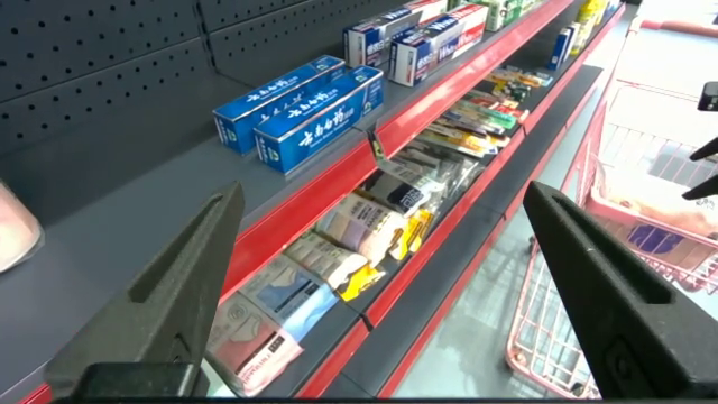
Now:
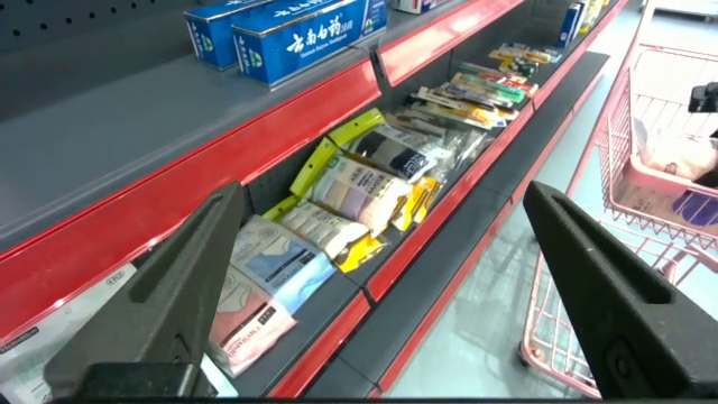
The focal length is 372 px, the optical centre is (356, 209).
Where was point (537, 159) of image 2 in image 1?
[530, 176]
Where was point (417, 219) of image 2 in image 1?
[413, 249]
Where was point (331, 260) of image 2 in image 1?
[333, 290]
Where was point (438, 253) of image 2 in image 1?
[434, 270]
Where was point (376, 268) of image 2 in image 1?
[374, 296]
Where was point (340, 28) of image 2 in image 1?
[343, 116]
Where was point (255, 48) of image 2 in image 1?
[273, 148]
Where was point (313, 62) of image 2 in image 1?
[320, 147]
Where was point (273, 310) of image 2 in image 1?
[282, 339]
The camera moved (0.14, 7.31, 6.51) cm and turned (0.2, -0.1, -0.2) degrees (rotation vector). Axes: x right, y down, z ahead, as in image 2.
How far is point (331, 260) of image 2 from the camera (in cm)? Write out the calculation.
Match in image 1: (333, 290)
Lens distortion: small
With the camera's turn undone = (333, 290) rotated by (-0.2, 0.1, 0.2) degrees = (333, 291)
Disparity in y = 291 - 260 = 31 px
Pixels from centre = 291 - 209 = 82 px
Depth = (focal length * move down - pixels from centre * move ahead) / disparity = (372 * 7.31 - 82 * 6.51) / 31 = (2719.32 - 533.82) / 31 = 2185.5 / 31 = 70.5 cm
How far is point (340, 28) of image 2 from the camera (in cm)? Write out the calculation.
Match in image 1: (343, 116)
Lens distortion: small
With the camera's turn undone = (343, 116) rotated by (-0.2, 0.1, 0.2) degrees = (344, 117)
Disparity in y = 117 - 28 = 89 px
Pixels from centre = 117 - 209 = -92 px
Depth = (focal length * move down - pixels from centre * move ahead) / disparity = (372 * 7.31 - (-92) * 6.51) / 89 = (2719.32 - (-598.92)) / 89 = 3318.24 / 89 = 37.3 cm
